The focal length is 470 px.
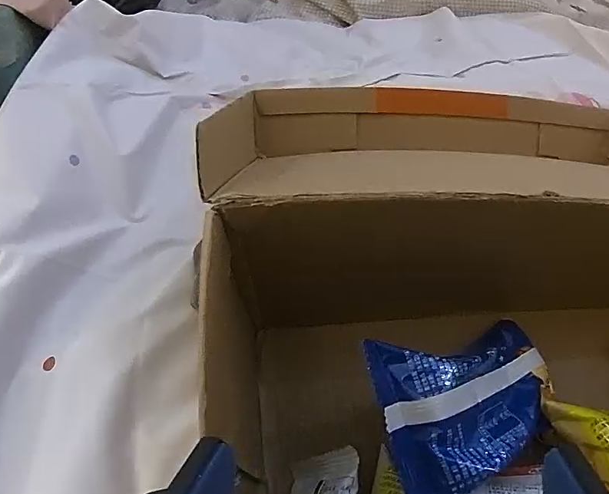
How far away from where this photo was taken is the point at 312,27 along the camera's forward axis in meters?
0.684

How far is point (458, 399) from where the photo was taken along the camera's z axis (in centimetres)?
16.5

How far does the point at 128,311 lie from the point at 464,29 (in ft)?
2.036

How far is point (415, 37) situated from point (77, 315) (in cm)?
59.3

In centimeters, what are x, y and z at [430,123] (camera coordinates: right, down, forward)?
(8.7, -9.1, 32.5)

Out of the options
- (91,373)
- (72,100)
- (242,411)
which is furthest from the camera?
(72,100)

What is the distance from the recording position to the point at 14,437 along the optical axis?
0.776ft

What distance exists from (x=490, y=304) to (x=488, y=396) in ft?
0.227

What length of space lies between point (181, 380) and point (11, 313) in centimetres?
13.0

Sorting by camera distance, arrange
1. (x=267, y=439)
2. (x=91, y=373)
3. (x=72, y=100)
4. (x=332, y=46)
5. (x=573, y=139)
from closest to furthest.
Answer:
(x=267, y=439)
(x=91, y=373)
(x=573, y=139)
(x=72, y=100)
(x=332, y=46)

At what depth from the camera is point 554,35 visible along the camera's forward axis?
629mm

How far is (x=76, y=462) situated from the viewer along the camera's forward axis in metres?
0.227

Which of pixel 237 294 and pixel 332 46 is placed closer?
pixel 237 294

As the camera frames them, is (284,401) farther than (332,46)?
No

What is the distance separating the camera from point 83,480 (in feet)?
0.723

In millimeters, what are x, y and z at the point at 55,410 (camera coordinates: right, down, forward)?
(-156, 90, 248)

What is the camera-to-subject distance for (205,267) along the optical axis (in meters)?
0.146

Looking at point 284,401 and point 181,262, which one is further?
point 181,262

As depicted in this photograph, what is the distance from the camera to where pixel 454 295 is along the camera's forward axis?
0.727 ft

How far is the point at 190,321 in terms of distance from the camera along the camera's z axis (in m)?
0.289

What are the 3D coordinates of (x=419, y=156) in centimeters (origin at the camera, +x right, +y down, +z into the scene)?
(6.5, -5.3, 26.6)

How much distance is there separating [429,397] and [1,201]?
32.6 cm

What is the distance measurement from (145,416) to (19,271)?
0.137m
